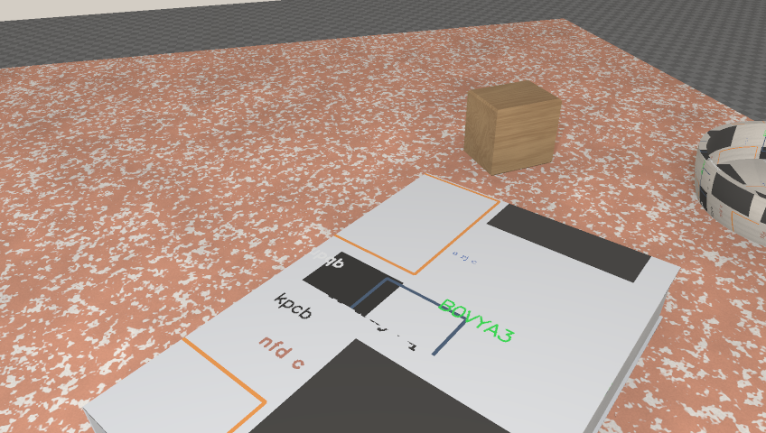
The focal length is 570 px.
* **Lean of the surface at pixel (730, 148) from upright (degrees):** 12°
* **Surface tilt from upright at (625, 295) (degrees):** 90°
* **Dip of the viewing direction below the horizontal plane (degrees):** 34°
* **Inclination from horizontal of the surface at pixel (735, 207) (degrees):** 80°
